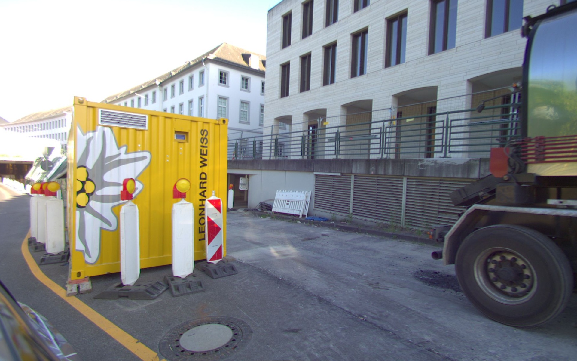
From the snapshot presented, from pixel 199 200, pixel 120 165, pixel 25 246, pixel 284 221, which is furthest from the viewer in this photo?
pixel 284 221

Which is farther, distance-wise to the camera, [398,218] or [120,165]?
[398,218]

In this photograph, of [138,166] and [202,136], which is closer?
[138,166]

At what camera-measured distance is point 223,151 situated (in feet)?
18.4

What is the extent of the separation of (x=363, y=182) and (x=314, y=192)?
242cm

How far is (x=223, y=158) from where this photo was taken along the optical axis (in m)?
5.61

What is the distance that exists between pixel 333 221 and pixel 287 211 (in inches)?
94.8

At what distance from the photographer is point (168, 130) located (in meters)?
5.07

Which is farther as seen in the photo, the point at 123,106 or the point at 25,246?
the point at 25,246

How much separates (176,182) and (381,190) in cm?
661

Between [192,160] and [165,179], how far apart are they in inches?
22.1

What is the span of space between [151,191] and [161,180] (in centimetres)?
23

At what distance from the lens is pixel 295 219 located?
12.0m

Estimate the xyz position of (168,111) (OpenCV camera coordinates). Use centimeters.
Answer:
(-194, -111, 505)

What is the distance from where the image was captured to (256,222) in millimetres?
12187

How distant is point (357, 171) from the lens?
33.5 feet

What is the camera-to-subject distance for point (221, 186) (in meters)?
5.56

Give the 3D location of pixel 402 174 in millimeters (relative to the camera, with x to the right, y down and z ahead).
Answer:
(3477, -158, 8808)

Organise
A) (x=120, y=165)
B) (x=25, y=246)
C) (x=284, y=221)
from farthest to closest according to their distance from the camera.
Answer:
(x=284, y=221), (x=25, y=246), (x=120, y=165)

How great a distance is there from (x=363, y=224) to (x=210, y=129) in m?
6.55

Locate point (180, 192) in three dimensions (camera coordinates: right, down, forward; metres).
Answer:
(-1.79, 0.23, 5.22)

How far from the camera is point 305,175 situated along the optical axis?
41.3ft

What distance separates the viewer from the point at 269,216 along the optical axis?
1340cm
